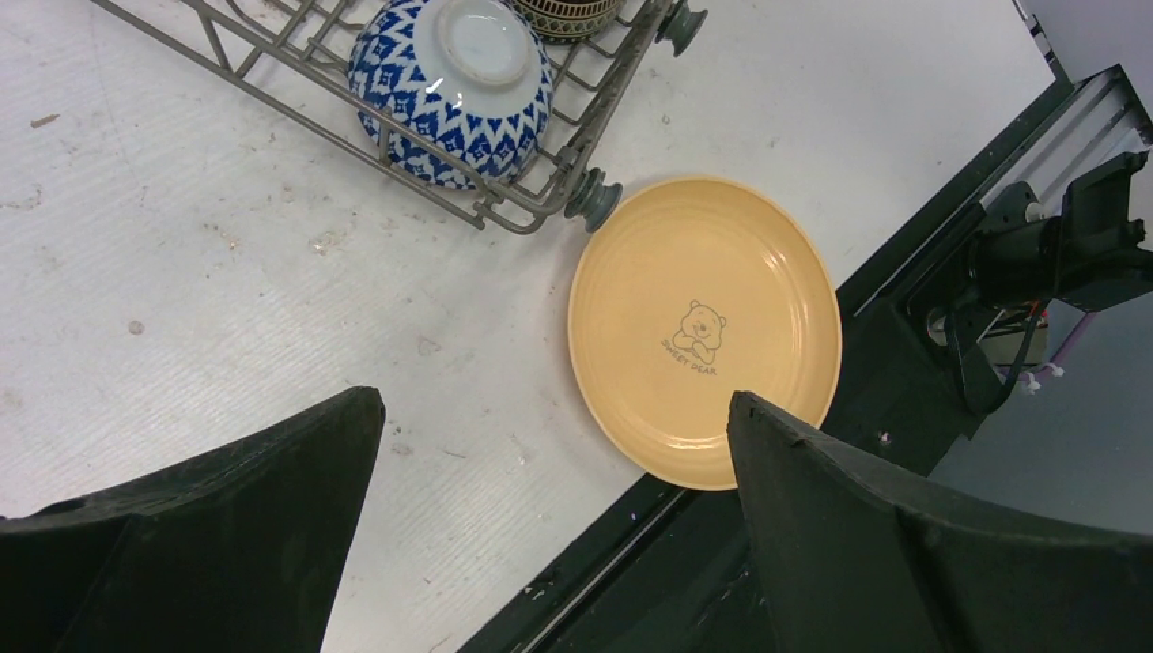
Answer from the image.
How wide is the small bear drawing, for grasping purposes in mm?
about 31 millimetres
